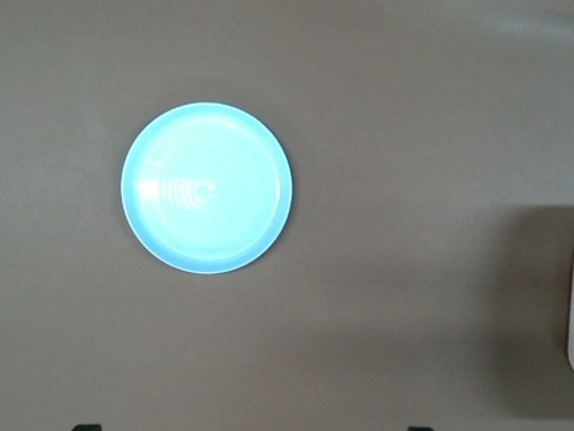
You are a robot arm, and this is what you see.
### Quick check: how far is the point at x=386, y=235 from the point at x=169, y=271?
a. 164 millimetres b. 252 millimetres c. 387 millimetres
b.

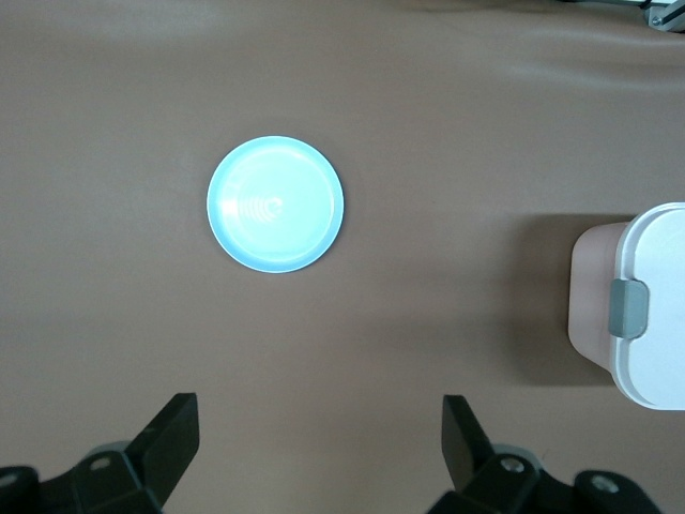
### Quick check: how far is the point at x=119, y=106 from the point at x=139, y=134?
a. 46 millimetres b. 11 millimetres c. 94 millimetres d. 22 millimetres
a.

